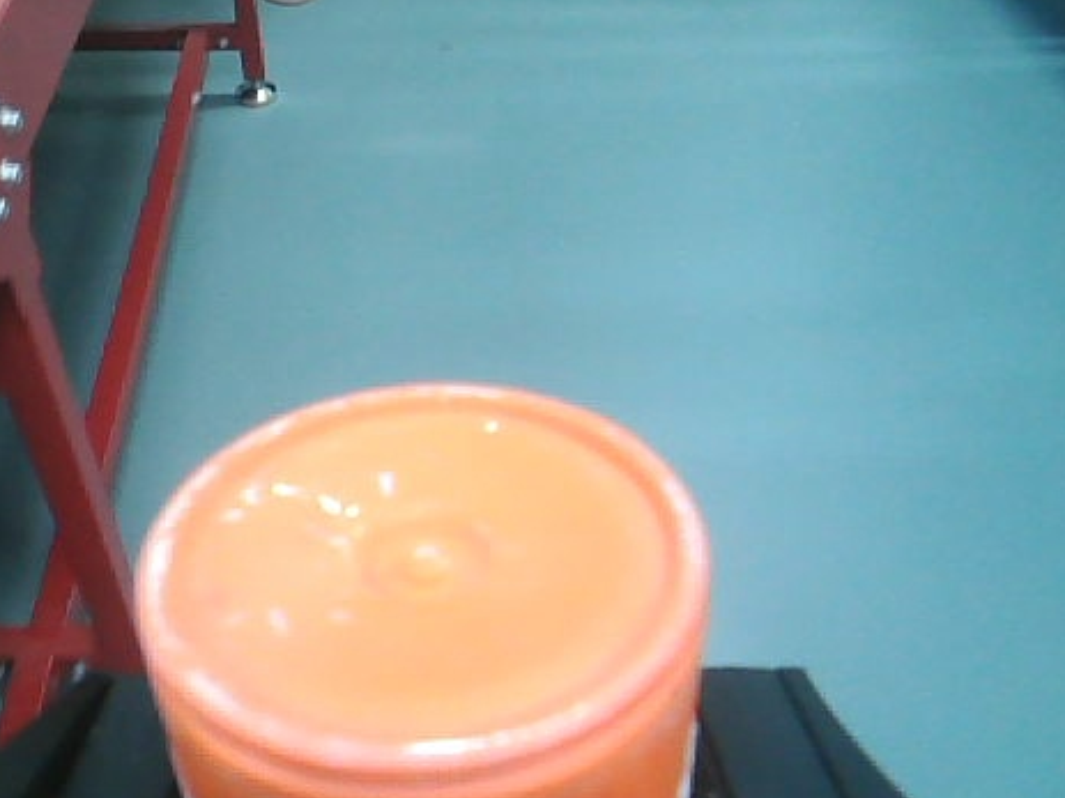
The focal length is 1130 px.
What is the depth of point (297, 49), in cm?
230.1
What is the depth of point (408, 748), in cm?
8.6
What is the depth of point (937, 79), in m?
2.233
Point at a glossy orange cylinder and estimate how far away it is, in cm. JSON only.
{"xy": [426, 612], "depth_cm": 9.8}
